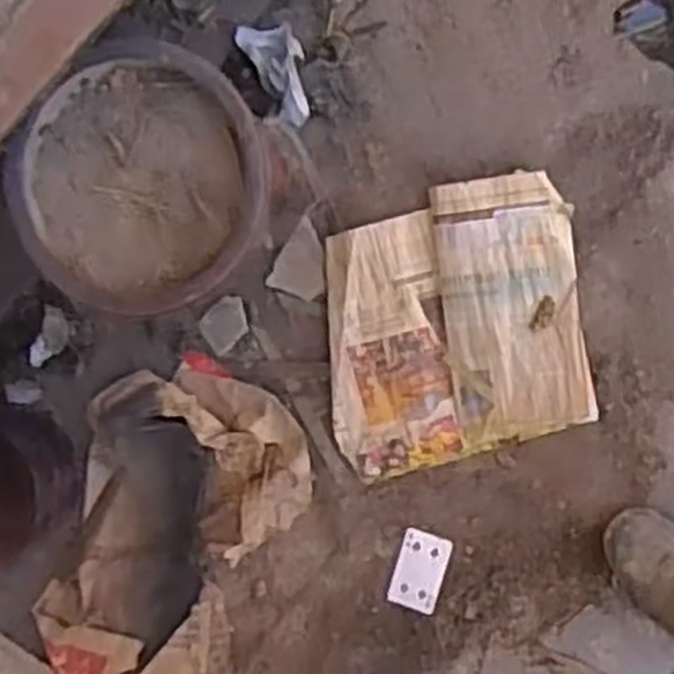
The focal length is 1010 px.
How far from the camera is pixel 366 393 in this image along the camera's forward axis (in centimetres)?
124.8

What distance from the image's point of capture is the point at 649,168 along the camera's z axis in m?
1.157

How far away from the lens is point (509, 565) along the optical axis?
1.231 metres

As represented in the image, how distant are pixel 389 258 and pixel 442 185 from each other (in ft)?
0.352

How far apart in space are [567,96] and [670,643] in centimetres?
66.0

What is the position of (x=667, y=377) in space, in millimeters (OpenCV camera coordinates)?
(391, 48, 1171)

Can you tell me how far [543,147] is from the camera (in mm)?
1188

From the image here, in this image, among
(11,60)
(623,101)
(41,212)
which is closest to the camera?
(11,60)

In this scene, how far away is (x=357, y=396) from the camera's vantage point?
1249 millimetres

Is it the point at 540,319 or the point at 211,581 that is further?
the point at 211,581

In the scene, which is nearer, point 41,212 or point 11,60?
point 11,60

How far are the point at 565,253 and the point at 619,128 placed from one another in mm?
159

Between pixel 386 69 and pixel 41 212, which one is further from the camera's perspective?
pixel 386 69

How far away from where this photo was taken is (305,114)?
1224mm

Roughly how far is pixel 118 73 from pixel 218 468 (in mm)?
511

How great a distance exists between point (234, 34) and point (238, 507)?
575 millimetres

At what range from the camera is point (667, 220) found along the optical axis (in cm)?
115.6

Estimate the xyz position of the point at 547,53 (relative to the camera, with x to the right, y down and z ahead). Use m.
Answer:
(0.247, -0.333, 1.172)

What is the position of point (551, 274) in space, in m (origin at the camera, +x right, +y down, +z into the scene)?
(0.252, -0.073, 1.170)

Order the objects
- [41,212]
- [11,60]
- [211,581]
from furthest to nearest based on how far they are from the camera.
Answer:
[211,581], [41,212], [11,60]

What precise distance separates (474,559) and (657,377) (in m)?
0.316

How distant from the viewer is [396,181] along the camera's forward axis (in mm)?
1233

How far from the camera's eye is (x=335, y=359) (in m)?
1.251
